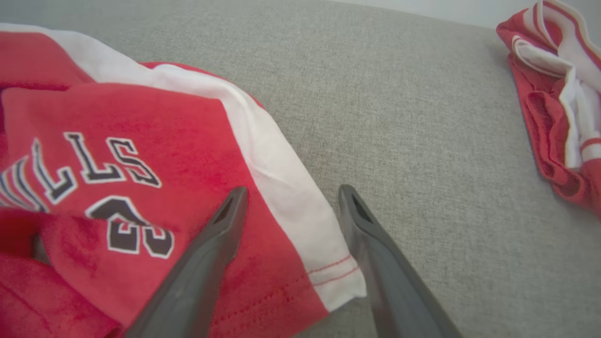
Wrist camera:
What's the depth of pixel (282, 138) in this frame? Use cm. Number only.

11.2

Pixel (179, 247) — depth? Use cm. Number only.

8.2

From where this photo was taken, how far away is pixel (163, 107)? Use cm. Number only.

10.3

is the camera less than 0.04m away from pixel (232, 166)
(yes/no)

no

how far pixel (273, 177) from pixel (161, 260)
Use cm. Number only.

5.5

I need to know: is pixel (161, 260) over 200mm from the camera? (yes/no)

no

